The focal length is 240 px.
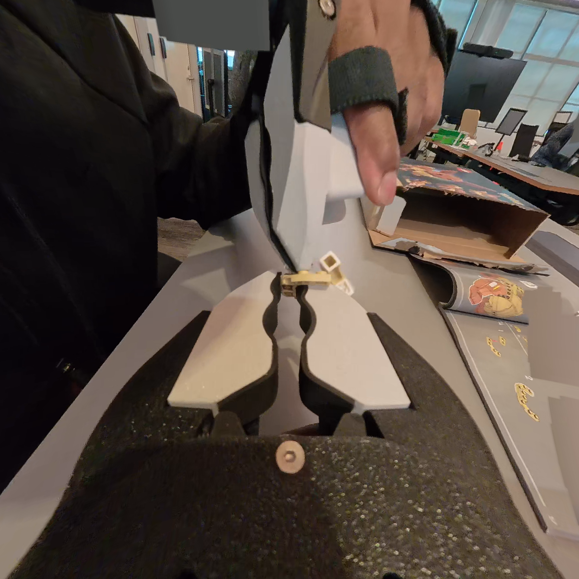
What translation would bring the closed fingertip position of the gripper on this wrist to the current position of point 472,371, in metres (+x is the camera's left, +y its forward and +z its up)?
(-0.164, 0.073, -0.083)

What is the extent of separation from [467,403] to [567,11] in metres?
8.372

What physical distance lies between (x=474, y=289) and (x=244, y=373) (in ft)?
0.930

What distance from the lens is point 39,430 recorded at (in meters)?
0.159

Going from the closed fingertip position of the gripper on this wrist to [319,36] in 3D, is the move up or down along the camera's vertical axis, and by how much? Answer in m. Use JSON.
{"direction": "up", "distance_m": 0.077}

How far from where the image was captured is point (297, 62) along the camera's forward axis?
85mm

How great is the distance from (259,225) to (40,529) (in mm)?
357

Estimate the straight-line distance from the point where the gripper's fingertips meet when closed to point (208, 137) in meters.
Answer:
0.262

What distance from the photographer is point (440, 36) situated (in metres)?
0.135

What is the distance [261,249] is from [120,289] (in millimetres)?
172

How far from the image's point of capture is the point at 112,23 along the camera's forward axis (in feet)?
0.653

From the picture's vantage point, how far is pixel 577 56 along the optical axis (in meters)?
4.769

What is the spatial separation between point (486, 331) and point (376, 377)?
0.263 metres

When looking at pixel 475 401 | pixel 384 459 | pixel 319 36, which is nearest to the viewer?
pixel 384 459

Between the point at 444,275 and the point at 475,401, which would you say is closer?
the point at 475,401

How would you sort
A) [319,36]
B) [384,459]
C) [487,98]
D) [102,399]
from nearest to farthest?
[384,459] → [319,36] → [102,399] → [487,98]

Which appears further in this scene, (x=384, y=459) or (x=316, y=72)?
(x=316, y=72)

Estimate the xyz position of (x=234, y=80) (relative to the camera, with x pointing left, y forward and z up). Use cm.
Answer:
(3.4, 15.0, 12.9)

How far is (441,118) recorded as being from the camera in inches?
188.07

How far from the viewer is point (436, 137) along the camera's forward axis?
3236 mm

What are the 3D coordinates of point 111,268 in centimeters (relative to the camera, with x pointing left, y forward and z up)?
(15.6, 21.3, 1.8)

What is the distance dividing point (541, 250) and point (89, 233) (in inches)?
26.90

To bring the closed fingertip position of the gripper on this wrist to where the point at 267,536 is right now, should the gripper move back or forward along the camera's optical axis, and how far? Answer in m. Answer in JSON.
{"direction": "back", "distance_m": 0.104}

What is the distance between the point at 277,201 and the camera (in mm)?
103

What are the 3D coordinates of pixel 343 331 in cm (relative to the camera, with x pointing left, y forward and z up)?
(-1.9, 8.7, -1.5)

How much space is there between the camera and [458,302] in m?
0.259

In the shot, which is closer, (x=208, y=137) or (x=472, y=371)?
(x=472, y=371)
